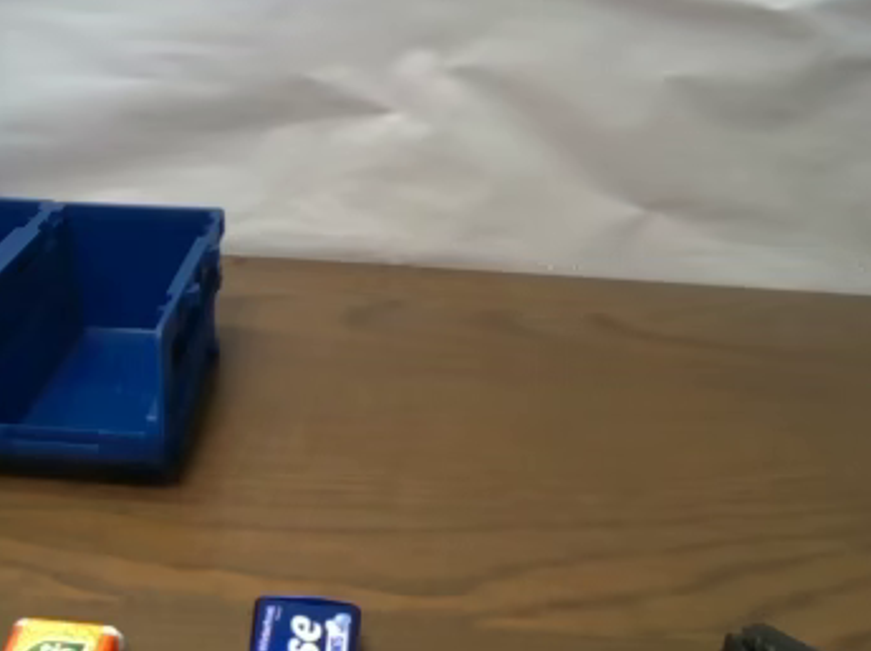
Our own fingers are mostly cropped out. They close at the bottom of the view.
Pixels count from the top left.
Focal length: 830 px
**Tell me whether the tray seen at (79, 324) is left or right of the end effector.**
Left, as far as I can tell.

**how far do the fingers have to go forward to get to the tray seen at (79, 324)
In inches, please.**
Estimated 14.6 inches.

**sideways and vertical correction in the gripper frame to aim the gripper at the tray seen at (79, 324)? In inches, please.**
You'd move 6.3 inches to the left and 5.3 inches down.

